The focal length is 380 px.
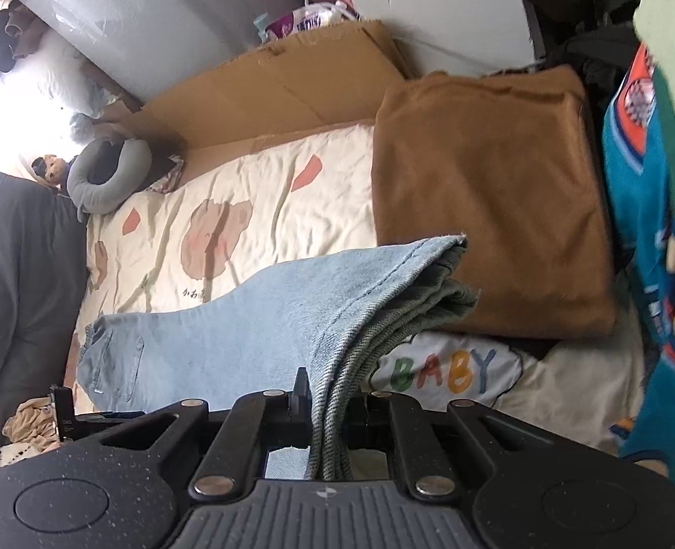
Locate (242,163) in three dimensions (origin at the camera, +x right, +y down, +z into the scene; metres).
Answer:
(-0.211, -0.248, 0.798)

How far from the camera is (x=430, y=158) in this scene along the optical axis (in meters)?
0.400

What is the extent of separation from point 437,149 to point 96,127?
103.1 centimetres

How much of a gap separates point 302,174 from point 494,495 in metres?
0.675

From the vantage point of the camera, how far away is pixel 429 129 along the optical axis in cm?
41.0

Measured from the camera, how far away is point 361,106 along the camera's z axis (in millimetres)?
628

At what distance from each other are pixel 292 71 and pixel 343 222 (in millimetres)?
285

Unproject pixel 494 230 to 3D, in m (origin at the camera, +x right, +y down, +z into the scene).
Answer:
(0.165, -0.047, 0.367)

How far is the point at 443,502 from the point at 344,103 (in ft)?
2.213

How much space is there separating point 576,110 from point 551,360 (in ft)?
0.915

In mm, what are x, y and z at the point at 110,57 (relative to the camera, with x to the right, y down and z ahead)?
(-580, -563, 715)

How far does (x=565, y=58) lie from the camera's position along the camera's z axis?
1.195ft

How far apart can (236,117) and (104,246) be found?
0.529m

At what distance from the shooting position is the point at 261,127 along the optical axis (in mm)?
801

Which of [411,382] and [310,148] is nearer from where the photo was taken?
[411,382]

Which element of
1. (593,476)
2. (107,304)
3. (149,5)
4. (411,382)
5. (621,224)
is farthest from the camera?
(107,304)

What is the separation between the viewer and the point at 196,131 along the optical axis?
887 millimetres

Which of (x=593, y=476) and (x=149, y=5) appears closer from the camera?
(x=593, y=476)

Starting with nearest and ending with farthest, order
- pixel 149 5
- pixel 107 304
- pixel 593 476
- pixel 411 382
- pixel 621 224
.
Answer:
pixel 593 476, pixel 621 224, pixel 411 382, pixel 149 5, pixel 107 304

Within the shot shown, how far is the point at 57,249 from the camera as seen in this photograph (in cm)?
90.1

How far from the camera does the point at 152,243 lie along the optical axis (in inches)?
33.32

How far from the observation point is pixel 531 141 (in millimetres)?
370

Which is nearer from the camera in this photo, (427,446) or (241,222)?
(427,446)
